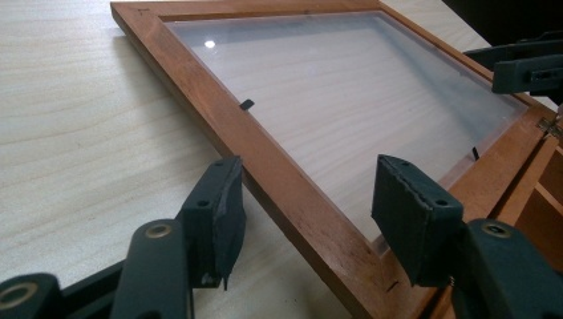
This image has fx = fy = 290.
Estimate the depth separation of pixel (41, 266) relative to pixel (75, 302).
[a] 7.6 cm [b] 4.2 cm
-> [b]
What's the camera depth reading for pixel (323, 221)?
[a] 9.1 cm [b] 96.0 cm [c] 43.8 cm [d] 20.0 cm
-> [a]
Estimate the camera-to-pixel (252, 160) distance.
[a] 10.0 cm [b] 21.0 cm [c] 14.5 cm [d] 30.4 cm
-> [a]
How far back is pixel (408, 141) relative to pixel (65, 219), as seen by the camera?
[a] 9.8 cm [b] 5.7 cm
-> [a]
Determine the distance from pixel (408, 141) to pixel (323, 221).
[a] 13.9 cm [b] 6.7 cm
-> [a]
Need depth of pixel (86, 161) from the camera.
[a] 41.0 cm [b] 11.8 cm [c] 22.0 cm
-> [b]
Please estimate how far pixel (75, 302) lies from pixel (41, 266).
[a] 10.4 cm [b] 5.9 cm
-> [b]
